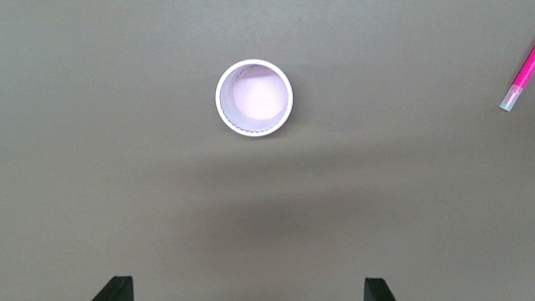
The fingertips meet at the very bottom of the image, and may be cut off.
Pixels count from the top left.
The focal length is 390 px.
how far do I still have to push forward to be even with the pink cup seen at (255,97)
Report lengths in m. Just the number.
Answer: 0.394
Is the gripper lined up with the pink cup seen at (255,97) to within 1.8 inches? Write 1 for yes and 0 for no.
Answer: 0
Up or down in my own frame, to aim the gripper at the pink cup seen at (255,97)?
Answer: up
